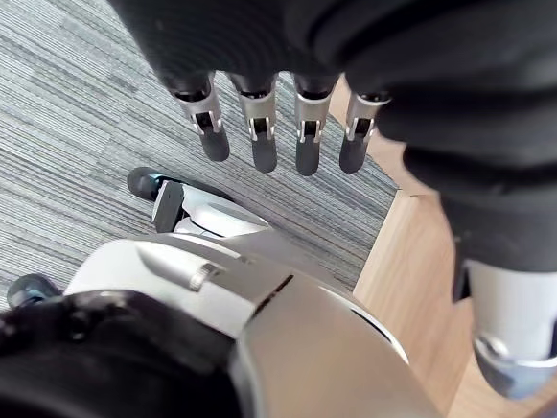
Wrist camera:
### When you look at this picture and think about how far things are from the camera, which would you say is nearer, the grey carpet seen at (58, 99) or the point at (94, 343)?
point at (94, 343)

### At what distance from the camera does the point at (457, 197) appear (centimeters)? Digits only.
4

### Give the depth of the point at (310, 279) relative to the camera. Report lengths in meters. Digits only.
0.12

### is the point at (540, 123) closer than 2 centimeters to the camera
nope

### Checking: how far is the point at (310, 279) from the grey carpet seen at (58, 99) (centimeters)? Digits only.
58

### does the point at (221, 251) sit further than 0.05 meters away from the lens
yep

